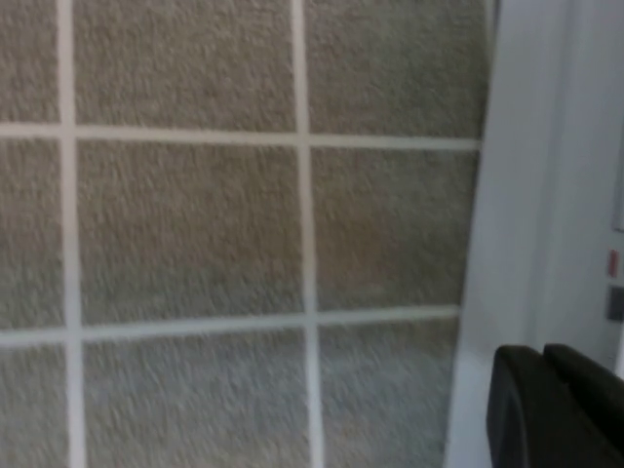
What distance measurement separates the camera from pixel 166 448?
0.483ft

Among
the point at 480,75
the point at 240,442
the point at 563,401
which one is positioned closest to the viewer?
the point at 563,401

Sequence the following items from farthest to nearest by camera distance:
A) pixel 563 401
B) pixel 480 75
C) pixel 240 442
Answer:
pixel 480 75
pixel 240 442
pixel 563 401

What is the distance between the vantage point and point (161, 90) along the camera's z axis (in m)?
0.156

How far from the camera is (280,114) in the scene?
0.538 ft

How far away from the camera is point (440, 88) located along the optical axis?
179mm

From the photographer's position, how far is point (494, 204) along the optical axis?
0.178m

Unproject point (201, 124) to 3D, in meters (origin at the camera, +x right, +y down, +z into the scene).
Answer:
(-0.029, -0.031, 0.158)

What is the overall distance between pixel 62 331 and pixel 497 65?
146 mm

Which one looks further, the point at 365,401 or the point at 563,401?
the point at 365,401

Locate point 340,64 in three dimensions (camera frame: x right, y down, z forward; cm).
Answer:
(0.9, -5.1, 17.1)

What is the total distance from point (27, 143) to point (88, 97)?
19 millimetres

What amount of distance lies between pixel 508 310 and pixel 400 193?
0.048m

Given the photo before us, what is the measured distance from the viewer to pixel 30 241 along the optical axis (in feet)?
0.470

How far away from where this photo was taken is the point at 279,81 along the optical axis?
165mm

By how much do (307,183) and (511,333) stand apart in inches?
2.97

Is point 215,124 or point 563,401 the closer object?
point 563,401

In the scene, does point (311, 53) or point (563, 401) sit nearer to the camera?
point (563, 401)

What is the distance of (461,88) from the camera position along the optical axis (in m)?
0.181

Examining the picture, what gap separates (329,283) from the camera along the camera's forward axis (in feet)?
0.535

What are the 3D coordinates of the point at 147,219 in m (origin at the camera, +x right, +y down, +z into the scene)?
(-0.041, -0.006, 0.151)

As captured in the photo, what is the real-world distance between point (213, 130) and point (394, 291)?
0.068 meters
